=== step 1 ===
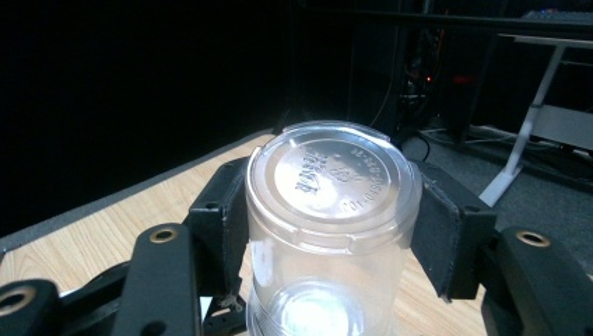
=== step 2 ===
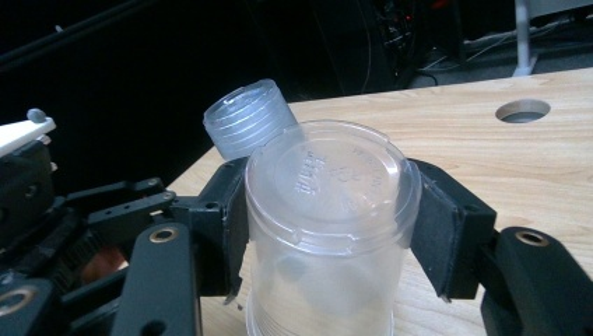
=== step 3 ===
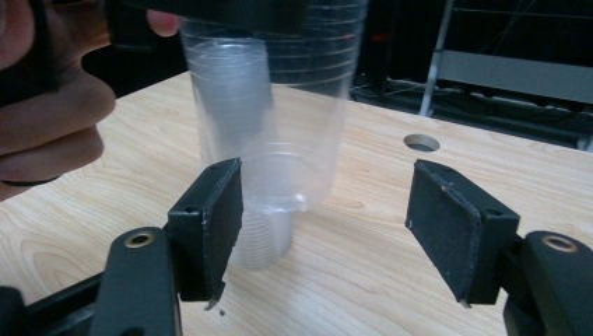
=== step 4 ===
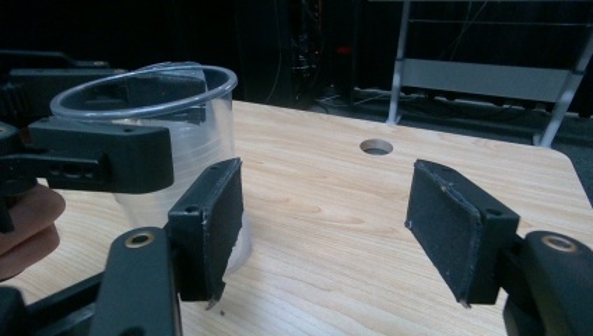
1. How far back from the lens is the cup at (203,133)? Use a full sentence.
The distance from the camera to the cup at (203,133) is 0.5 feet.
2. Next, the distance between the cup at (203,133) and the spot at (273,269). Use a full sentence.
Taking depth into account, the cup at (203,133) and the spot at (273,269) are 0.6 feet apart.
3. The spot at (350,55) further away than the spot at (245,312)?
yep
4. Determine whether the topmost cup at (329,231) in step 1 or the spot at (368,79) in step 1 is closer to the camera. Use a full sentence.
Comparing how far the topmost cup at (329,231) in step 1 and the spot at (368,79) in step 1 are from the camera, the nearer is the topmost cup at (329,231) in step 1.
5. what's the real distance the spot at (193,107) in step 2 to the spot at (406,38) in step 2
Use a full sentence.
The spot at (193,107) in step 2 and the spot at (406,38) in step 2 are 4.3 feet apart.
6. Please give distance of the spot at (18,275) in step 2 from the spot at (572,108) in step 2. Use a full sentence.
The straight-line distance between the spot at (18,275) in step 2 and the spot at (572,108) in step 2 is 1.5 feet.
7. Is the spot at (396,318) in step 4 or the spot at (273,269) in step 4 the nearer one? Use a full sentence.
For the spot at (396,318) in step 4 versus the spot at (273,269) in step 4, closer to the camera is the spot at (396,318) in step 4.
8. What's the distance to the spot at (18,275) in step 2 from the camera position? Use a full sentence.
Relative to the camera, the spot at (18,275) in step 2 sits at a depth of 0.4 feet.
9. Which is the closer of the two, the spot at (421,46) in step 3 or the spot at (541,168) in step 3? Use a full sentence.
Weighing the spot at (421,46) in step 3 against the spot at (541,168) in step 3 for camera distance, the nearer is the spot at (541,168) in step 3.
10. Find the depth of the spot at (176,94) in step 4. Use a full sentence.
The range from the camera to the spot at (176,94) in step 4 is 0.5 feet.
